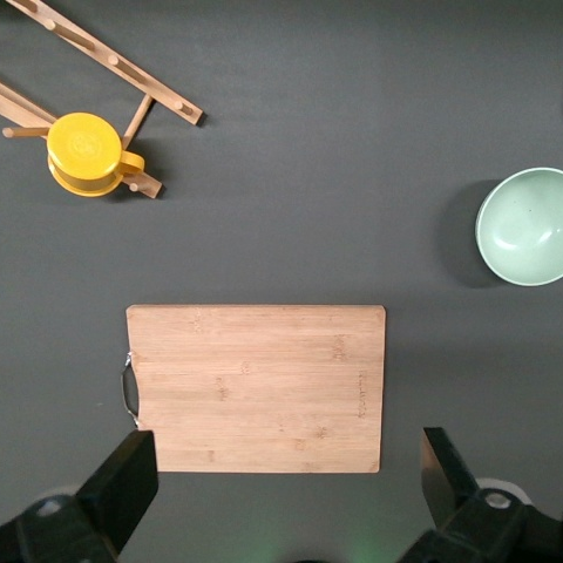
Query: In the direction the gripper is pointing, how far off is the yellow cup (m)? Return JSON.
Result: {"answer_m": 0.298}
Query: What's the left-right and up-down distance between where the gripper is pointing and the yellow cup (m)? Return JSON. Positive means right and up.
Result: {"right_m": -0.220, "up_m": 0.163}
